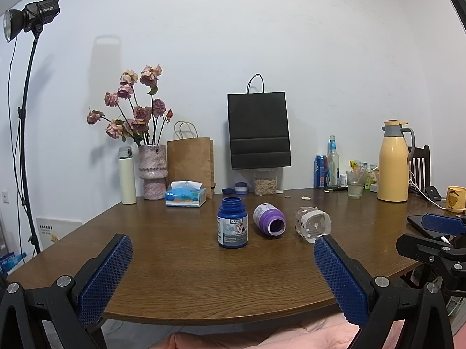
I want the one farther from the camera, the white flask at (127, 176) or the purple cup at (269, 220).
white flask
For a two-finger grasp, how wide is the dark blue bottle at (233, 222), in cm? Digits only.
6.2
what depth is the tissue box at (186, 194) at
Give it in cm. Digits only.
76.4
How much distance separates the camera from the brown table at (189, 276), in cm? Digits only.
32.2
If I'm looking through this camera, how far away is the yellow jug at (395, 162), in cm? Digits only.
60.6
